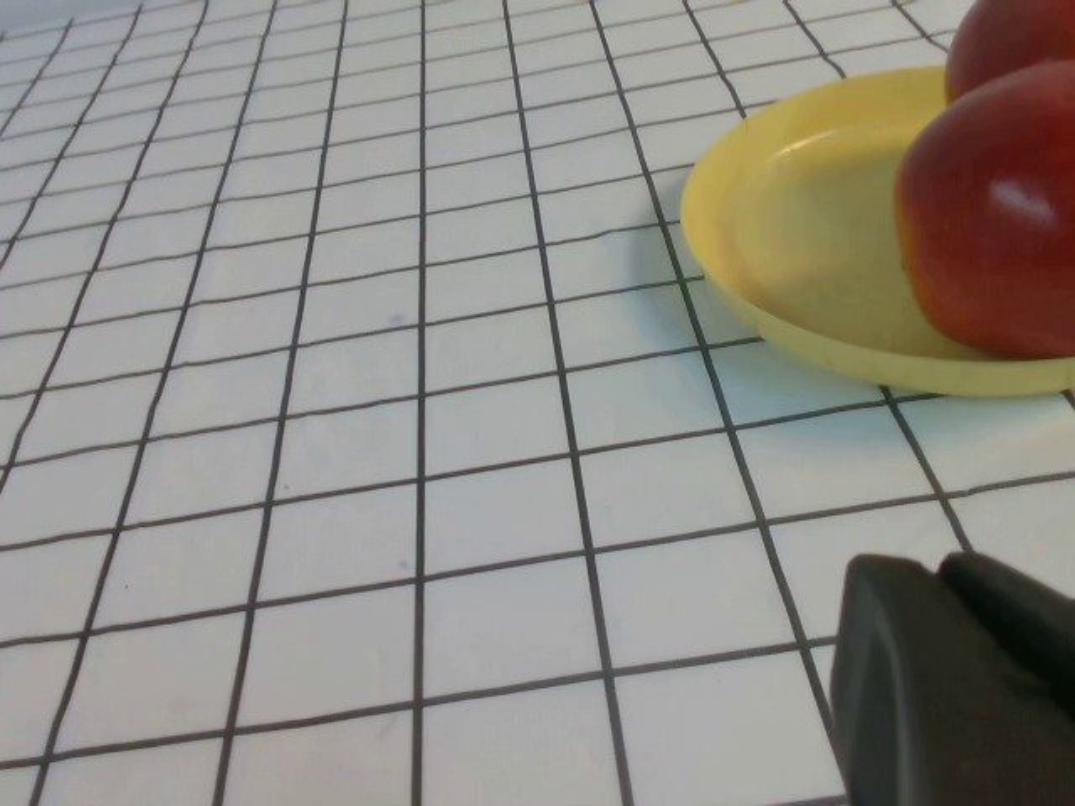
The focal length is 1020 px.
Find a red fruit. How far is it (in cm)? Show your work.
Location: (986, 177)
Edges: (985, 86), (985, 350)
Apparent size = 350 - 86 = 264 px
Physical size: about 7.4 cm
Distance from the camera = focal length * physical size / apparent size = 1020 * 7.4 / 264 = 28.6 cm
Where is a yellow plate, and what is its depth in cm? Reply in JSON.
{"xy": [790, 227], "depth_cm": 38.0}
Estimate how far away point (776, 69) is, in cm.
48.2
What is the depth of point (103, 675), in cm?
28.1
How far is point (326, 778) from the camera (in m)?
0.248
